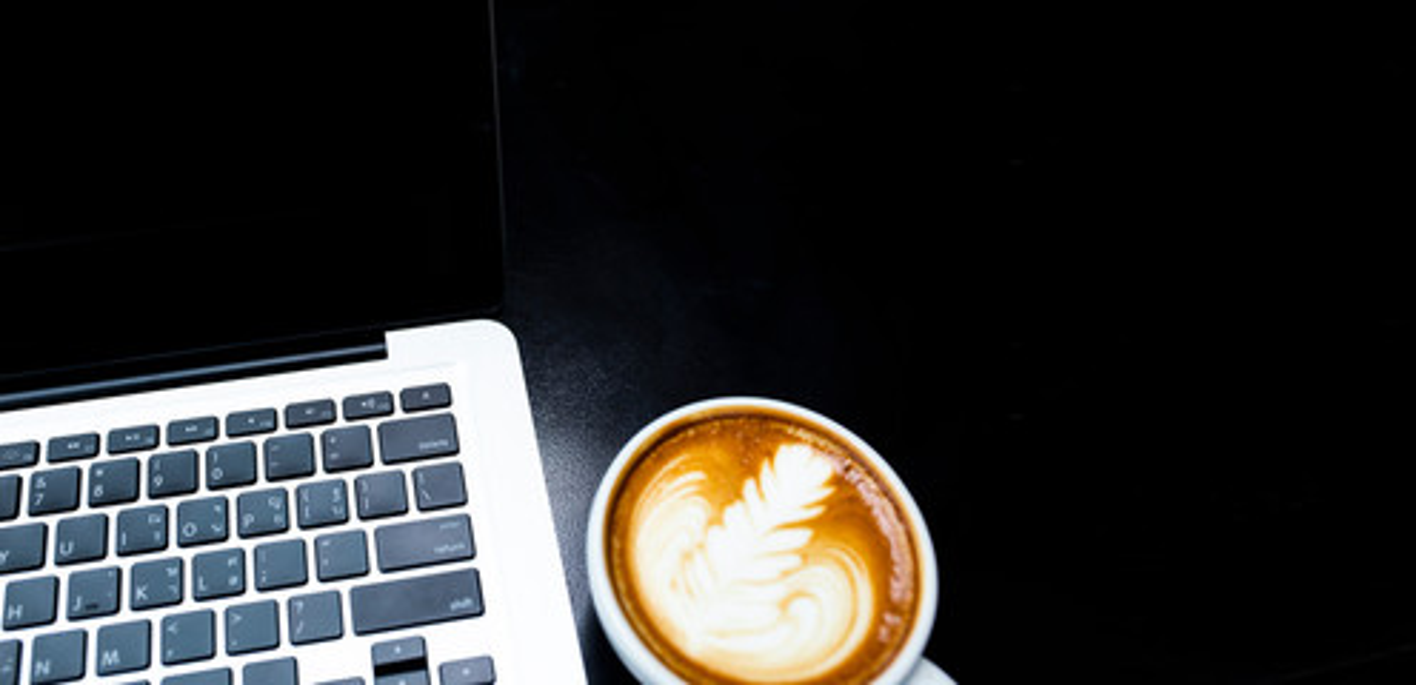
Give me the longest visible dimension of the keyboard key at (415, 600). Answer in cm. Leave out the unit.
4.0
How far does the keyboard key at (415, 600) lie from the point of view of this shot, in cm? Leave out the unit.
46.0
